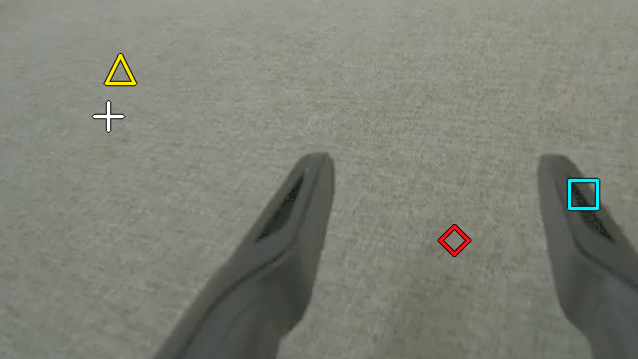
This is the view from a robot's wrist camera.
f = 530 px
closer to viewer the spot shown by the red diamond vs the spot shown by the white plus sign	the spot shown by the red diamond
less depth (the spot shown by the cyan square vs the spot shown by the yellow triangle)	the spot shown by the cyan square
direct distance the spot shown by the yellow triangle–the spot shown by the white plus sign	4.9 cm
